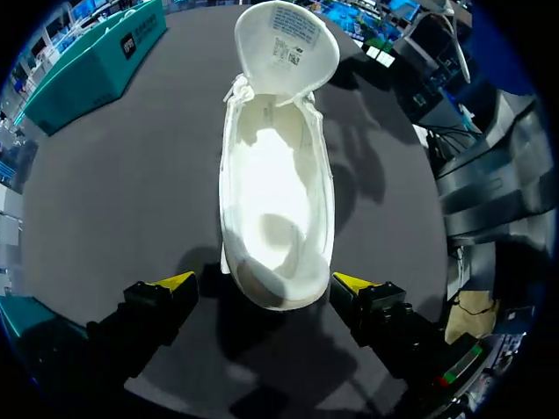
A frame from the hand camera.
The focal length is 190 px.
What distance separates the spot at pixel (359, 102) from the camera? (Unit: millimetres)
283
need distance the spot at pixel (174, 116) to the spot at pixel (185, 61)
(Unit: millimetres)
163
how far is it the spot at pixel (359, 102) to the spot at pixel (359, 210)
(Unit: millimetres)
214
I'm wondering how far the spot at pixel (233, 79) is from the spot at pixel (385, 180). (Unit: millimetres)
290
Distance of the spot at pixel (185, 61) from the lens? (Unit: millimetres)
242
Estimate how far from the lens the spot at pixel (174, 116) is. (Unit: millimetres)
212
